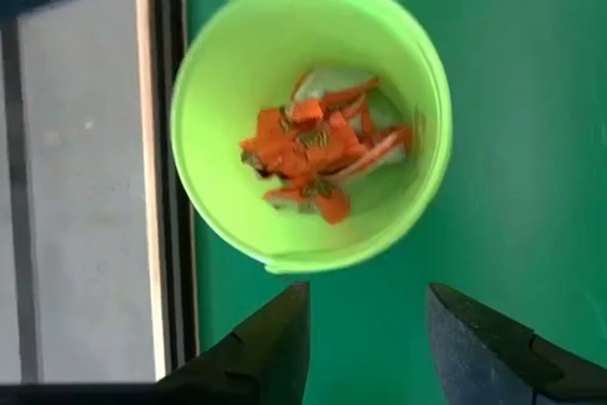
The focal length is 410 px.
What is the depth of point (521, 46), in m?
0.287
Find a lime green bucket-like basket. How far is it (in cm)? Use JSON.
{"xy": [267, 38], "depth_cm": 23.4}
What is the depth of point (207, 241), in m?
0.346
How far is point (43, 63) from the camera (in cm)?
132.1
